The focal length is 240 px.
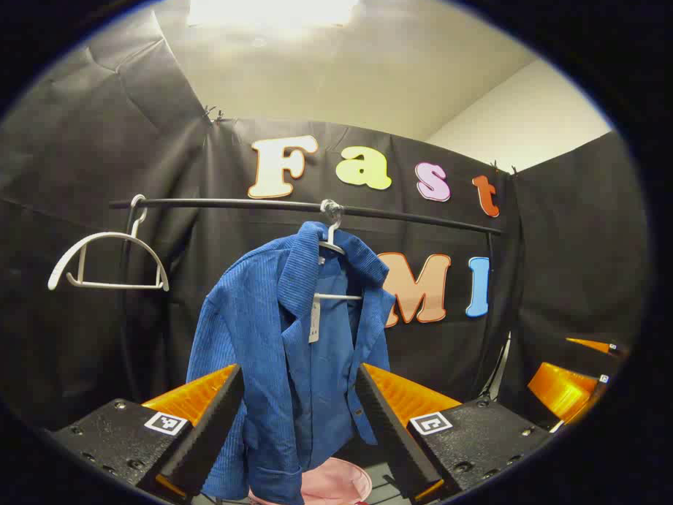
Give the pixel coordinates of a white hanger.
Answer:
(334, 245)

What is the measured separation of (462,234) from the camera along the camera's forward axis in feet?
2.928

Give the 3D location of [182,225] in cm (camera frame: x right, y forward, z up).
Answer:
(-49.5, 63.4, 10.6)

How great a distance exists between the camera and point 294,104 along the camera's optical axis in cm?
163.1

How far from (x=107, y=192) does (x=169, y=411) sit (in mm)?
529

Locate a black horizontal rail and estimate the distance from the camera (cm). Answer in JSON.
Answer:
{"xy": [410, 216], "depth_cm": 46.2}

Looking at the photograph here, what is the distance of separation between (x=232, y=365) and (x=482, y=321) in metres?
1.041

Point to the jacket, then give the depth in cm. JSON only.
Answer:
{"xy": [287, 351], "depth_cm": 23.3}

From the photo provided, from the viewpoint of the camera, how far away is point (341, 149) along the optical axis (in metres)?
0.903

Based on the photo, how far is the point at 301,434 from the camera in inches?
11.38

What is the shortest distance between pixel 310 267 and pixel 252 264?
0.072 metres

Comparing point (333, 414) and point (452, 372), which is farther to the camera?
point (452, 372)

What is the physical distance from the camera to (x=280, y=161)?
82.6 cm

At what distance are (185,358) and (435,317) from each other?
0.923 m

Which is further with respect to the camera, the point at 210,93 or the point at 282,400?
the point at 210,93

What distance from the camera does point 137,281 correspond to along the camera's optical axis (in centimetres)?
42.6

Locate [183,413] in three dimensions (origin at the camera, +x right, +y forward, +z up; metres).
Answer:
(-0.066, 0.065, -0.085)

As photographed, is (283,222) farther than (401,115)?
No

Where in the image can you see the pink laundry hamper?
(331, 484)

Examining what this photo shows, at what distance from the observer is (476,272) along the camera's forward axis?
85.9 centimetres

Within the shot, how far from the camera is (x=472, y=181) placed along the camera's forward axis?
1032mm
